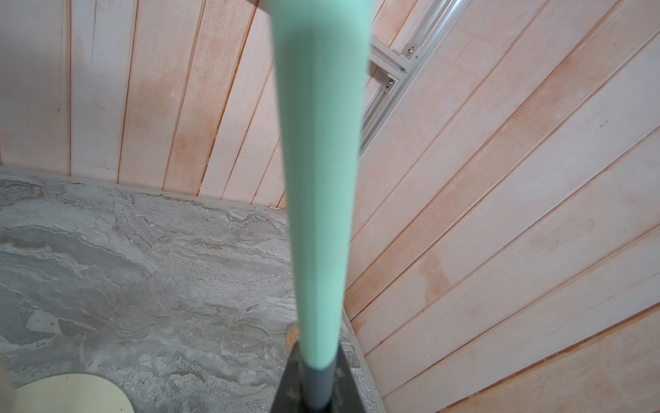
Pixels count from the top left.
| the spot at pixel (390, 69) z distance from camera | 48.7 cm |
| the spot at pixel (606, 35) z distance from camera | 33.1 cm |
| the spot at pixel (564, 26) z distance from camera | 36.4 cm |
